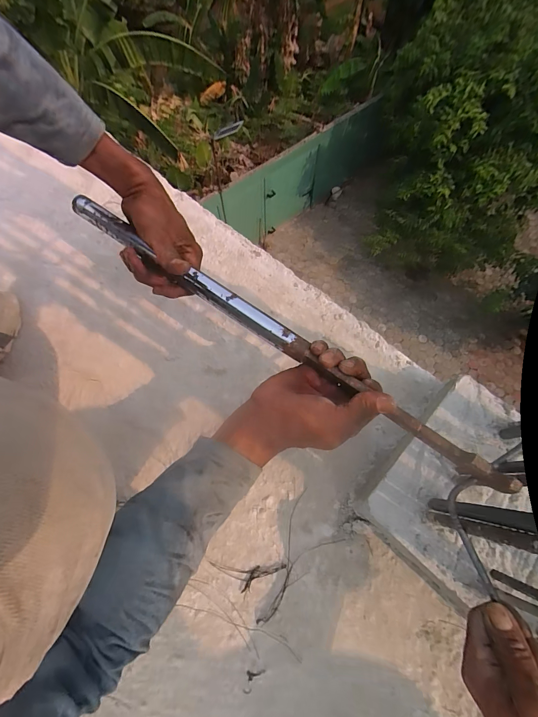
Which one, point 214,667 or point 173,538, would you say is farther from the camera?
point 214,667

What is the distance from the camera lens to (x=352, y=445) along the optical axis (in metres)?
0.470

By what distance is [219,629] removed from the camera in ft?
1.333

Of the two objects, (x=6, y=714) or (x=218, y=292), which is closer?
(x=6, y=714)

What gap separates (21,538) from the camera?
0.093 m

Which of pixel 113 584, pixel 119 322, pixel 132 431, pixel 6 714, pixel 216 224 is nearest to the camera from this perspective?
pixel 6 714

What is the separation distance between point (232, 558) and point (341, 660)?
0.560 feet

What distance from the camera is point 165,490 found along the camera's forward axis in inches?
11.28

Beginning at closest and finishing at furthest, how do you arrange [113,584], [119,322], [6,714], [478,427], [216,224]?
[6,714] < [113,584] < [478,427] < [119,322] < [216,224]

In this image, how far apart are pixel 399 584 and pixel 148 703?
1.075ft

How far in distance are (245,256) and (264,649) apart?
1.869 feet

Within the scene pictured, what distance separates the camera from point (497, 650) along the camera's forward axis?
0.260 meters

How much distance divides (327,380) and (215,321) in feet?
0.857

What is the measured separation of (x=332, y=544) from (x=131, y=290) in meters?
0.503

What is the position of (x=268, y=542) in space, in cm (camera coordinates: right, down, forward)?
(-0.1, 24.2, 43.3)

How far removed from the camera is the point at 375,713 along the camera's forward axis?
0.375 meters

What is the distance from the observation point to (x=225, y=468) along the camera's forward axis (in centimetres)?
29.2

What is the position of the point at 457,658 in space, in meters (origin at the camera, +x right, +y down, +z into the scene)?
(0.223, 0.356, 0.391)

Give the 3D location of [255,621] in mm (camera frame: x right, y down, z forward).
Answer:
(-17, 327, 409)

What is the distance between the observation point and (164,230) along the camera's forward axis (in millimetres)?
358

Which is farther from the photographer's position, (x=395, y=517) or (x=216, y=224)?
(x=216, y=224)

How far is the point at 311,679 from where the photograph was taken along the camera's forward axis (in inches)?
15.31

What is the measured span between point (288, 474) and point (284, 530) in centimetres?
7.1
